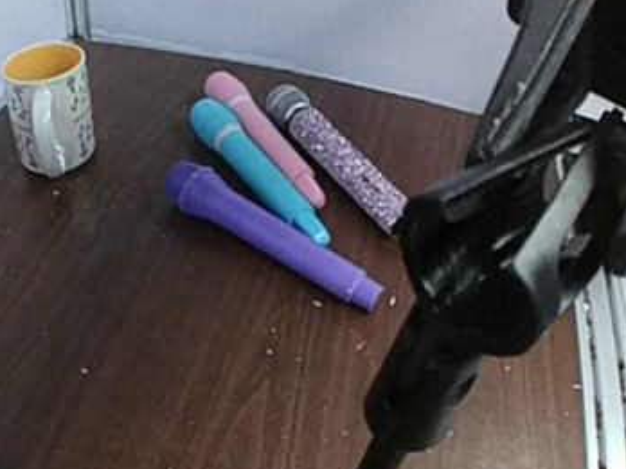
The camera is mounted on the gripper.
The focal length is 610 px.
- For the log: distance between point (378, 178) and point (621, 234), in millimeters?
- 501 mm
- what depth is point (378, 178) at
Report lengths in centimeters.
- 60.5 cm
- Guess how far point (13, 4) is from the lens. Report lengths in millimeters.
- 713 mm
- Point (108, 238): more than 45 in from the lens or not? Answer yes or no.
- no
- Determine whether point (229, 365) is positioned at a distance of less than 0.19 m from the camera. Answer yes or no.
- no
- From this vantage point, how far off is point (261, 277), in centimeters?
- 54.1 cm
